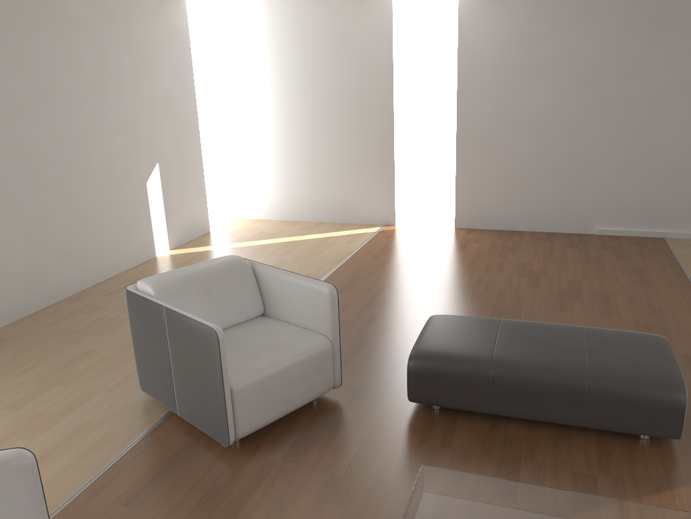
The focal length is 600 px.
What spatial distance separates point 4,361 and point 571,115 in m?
5.50

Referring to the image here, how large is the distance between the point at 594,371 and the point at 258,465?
1.63m

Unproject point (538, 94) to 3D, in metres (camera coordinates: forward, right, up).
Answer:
(6.19, 2.00, 1.71)

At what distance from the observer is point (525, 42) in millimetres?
6089

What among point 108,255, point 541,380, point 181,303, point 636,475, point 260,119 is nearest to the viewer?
point 636,475

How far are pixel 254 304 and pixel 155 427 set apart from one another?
85 centimetres

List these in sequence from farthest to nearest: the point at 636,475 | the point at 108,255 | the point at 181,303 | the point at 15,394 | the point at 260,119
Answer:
the point at 260,119 → the point at 108,255 → the point at 15,394 → the point at 181,303 → the point at 636,475

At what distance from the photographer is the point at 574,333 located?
3186 millimetres

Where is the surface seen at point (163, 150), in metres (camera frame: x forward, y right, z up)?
(6.22, -1.89, 1.13)

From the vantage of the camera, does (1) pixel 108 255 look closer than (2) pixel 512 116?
Yes

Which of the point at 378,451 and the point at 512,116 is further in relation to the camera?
the point at 512,116

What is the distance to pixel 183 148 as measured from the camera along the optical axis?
654cm

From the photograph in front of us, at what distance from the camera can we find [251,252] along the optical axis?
6.22 meters

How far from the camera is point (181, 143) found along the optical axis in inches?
256

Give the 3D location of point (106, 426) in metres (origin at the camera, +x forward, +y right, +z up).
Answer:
(3.13, -1.25, -0.87)

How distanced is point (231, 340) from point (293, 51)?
15.3 ft

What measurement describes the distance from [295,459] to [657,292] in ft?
10.9

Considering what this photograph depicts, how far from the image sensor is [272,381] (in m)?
2.91

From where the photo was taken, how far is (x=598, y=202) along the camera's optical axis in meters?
6.30

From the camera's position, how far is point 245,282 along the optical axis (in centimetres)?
347

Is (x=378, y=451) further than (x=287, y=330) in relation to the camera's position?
No

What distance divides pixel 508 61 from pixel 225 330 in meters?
4.43

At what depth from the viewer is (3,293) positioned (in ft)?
14.7
